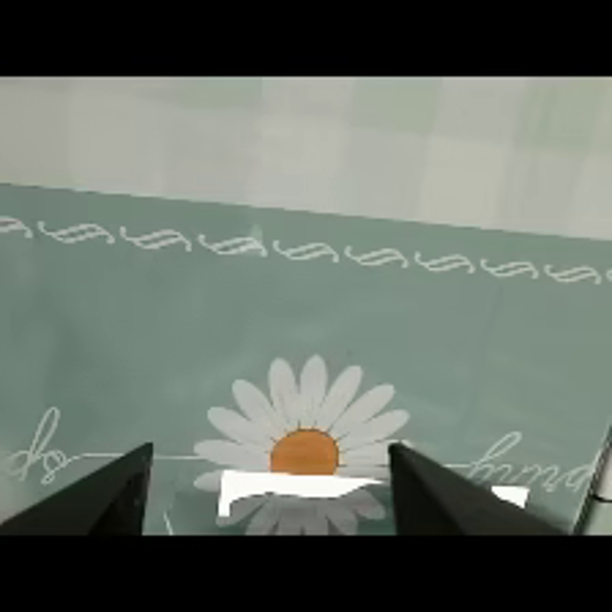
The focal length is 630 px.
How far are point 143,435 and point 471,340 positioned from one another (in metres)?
0.18

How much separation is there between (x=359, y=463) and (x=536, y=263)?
0.15 metres

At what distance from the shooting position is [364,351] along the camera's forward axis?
33.6 cm

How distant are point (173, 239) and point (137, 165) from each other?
1.47 inches

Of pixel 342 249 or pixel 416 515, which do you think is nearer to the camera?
pixel 416 515

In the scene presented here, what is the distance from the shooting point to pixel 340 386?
1.122ft

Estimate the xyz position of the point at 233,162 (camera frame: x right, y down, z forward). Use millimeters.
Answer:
(-15, -82, 290)

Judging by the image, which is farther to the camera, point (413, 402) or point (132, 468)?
point (413, 402)

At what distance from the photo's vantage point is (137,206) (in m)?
0.29

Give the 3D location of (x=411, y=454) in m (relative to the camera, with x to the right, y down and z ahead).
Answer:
(0.043, 0.034, 0.185)

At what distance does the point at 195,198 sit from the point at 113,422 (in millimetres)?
126

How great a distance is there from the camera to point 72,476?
34.2 centimetres

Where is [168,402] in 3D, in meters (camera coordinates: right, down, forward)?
(-0.052, 0.034, 0.333)

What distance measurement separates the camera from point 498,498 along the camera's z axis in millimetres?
153

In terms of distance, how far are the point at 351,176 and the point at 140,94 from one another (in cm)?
10.3

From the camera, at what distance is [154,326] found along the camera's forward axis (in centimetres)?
31.5

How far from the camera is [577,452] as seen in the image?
372 millimetres

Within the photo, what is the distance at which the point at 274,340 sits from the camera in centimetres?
32.7

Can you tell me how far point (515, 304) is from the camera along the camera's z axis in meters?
0.34

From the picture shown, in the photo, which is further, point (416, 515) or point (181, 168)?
point (181, 168)

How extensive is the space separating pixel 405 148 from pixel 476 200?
46 millimetres
